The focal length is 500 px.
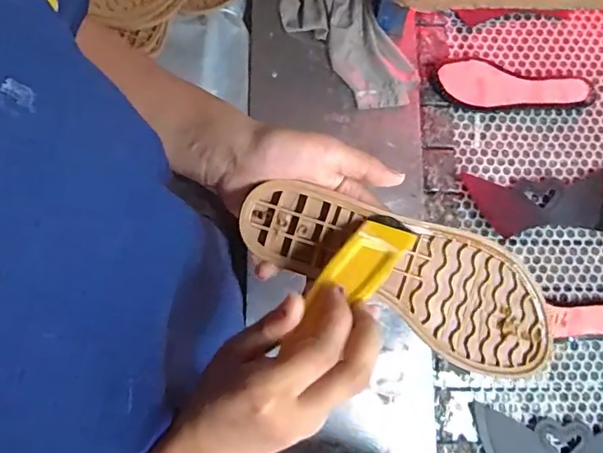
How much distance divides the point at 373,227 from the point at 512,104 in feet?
1.632

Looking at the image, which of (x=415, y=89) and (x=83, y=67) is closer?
(x=83, y=67)

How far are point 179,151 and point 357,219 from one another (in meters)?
0.131

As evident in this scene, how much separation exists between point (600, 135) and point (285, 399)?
67.7 centimetres

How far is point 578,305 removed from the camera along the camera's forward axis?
67.3cm

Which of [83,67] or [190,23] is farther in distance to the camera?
[190,23]

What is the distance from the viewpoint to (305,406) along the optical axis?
25.8 centimetres

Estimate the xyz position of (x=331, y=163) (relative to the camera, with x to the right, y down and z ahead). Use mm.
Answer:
(19, -40, 319)

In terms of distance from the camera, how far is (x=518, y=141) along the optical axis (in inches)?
28.30

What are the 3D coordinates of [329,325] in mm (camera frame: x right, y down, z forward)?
(15, 54, 272)

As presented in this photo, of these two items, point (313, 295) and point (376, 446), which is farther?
point (376, 446)

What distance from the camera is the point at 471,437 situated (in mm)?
643

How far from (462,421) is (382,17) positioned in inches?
21.57

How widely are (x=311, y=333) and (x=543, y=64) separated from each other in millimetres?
660

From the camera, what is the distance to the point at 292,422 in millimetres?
259

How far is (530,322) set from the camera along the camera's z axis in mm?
372

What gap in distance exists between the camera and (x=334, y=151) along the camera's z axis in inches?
12.33

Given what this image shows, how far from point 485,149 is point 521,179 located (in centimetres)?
6.6

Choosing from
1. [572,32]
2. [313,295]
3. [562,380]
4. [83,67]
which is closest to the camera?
[83,67]

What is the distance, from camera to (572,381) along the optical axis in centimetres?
65.7

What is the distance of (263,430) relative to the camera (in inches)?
10.40

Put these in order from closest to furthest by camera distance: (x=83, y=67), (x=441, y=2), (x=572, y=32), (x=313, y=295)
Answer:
(x=83, y=67)
(x=313, y=295)
(x=441, y=2)
(x=572, y=32)

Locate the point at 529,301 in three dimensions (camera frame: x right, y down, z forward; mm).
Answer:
(170, 56, 373)
